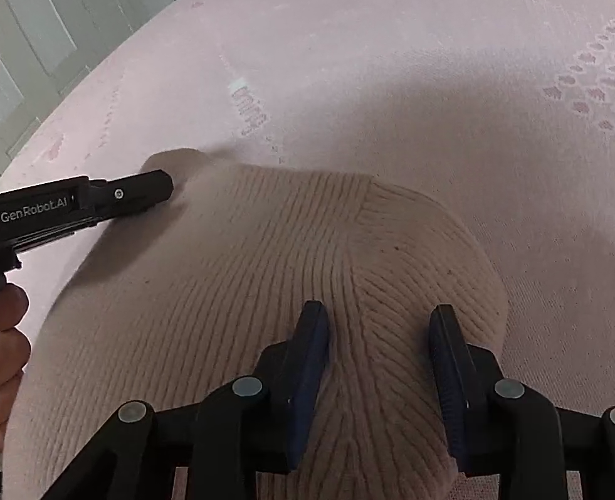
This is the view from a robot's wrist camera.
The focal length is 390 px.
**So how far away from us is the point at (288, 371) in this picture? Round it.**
That's 9 cm.

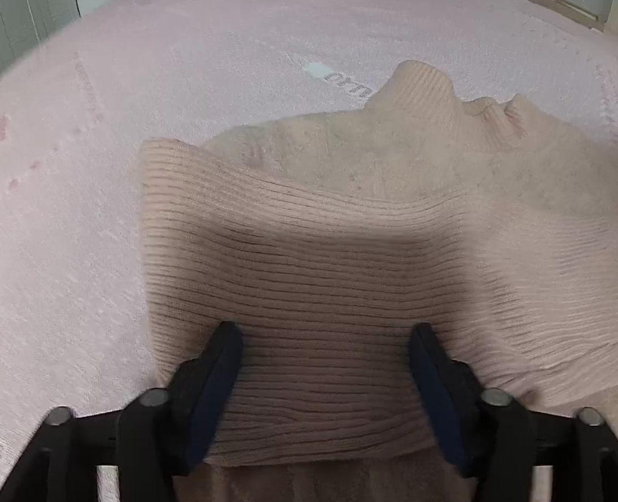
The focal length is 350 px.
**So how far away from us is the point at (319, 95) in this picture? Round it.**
That's 25 cm.

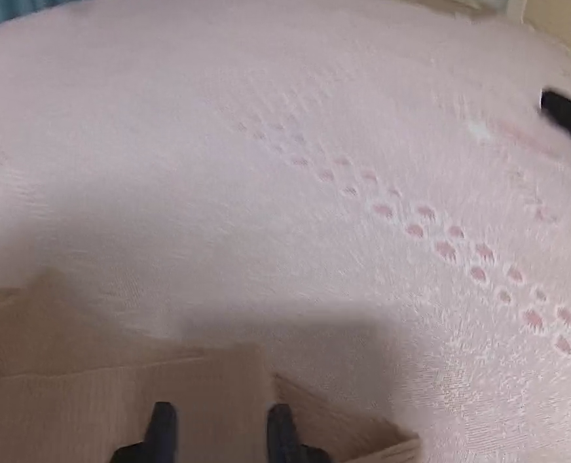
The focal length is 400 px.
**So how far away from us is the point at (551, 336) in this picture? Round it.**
That's 21 cm.

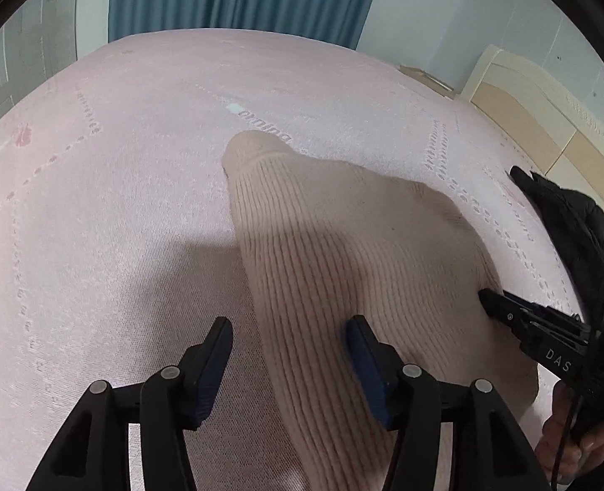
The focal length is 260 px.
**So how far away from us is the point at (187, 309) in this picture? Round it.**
That's 14 cm.

